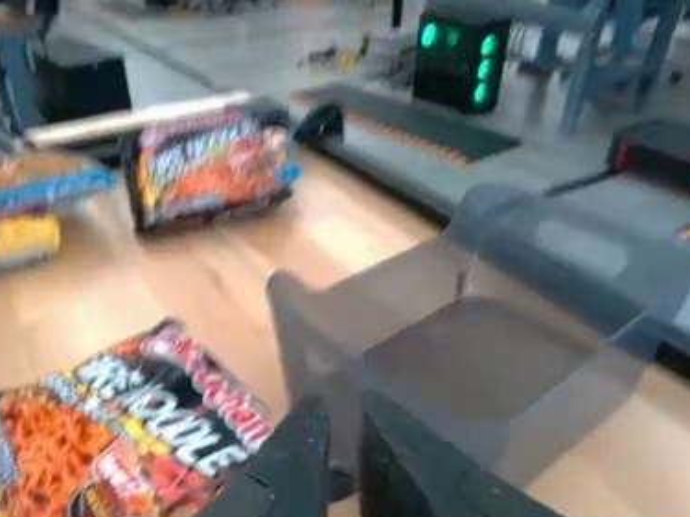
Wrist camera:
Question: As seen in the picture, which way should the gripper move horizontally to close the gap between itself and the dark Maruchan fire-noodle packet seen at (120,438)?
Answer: left

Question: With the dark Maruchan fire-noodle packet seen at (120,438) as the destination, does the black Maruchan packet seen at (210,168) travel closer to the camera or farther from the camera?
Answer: closer

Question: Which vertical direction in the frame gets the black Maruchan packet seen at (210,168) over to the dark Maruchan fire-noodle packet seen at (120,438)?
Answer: down

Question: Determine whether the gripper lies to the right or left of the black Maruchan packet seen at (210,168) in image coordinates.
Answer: right

